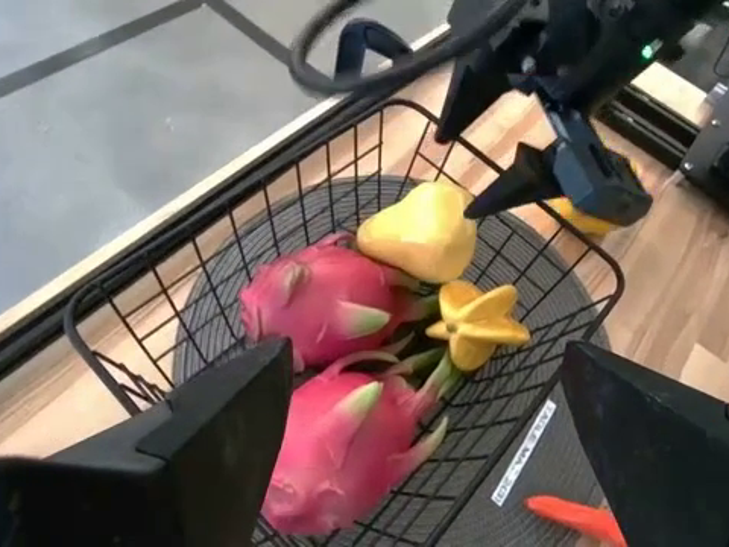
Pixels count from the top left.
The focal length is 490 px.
How far from the spot at pixel (334, 464) is the yellow star fruit at (479, 322)?
Around 145 mm.
For this image, determine the depth of the yellow star fruit at (479, 322).
355 mm from the camera.
Next: the spot at pixel (577, 290) or the spot at pixel (392, 376), which is closer to the camera?
It's the spot at pixel (392, 376).
What is the depth value of the spot at pixel (334, 464)?
Somewhere near 280 mm.
depth check: the spot at pixel (436, 474) vs the spot at pixel (213, 524), which is farther
The spot at pixel (436, 474) is the farther one.
